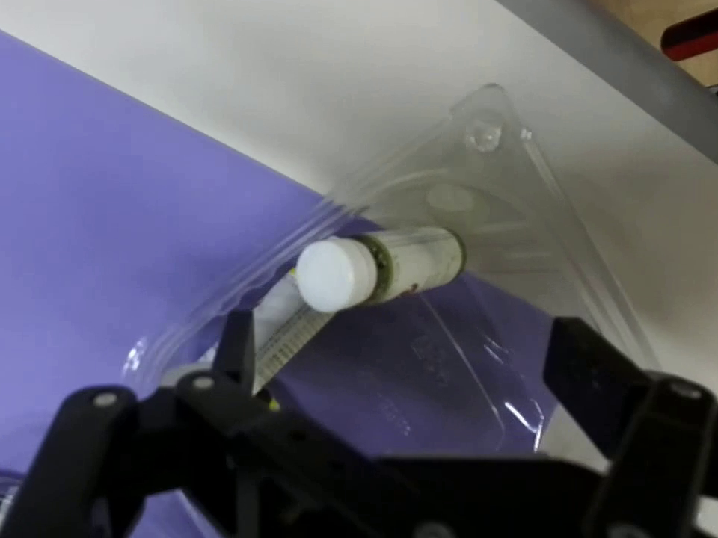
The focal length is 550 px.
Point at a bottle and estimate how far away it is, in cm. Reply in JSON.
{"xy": [363, 270], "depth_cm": 15.9}
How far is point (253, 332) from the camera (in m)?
0.14
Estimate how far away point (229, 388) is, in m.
0.11
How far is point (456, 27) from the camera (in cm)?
22.8
